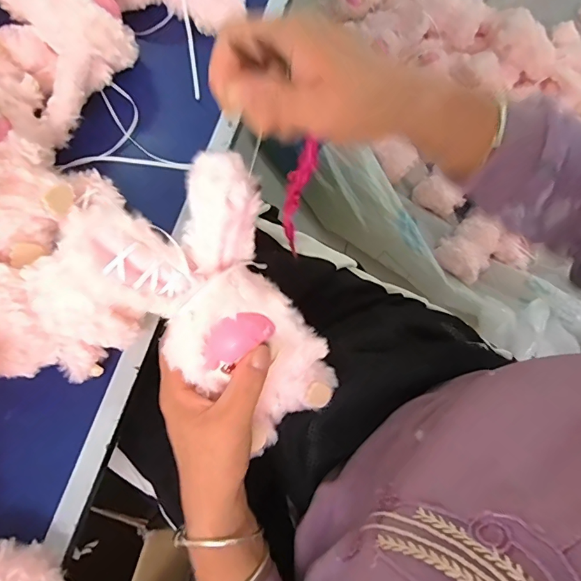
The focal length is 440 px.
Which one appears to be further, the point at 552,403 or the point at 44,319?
the point at 44,319

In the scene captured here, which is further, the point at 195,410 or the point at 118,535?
the point at 118,535

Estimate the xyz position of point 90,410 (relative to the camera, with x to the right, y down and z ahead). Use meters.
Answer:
(-0.170, 0.102, 0.376)

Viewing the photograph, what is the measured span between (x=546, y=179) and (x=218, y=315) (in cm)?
25.4

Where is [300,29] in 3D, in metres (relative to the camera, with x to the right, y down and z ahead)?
(0.005, -0.142, 0.241)

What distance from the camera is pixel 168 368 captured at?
32.4 centimetres

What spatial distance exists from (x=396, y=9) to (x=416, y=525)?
111.1 cm

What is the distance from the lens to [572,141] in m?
0.322

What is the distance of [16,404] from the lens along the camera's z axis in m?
0.373

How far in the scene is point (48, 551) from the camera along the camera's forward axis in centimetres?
33.4

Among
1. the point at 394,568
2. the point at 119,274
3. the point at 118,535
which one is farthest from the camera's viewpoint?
the point at 118,535

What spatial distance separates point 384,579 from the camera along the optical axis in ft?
0.784

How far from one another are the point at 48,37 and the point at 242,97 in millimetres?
264

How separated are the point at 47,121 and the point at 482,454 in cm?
43.4

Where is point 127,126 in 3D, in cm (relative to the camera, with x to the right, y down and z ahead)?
(-16.1, -16.2, 43.6)

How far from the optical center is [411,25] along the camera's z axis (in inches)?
38.94

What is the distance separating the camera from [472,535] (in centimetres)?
22.7

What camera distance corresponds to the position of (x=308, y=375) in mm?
353

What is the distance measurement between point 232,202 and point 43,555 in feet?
0.972

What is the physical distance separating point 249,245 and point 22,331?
17.8 centimetres

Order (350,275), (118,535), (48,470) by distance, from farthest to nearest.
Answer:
1. (118,535)
2. (350,275)
3. (48,470)

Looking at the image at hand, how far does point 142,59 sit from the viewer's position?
1.503 ft

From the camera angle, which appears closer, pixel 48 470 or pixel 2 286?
pixel 2 286
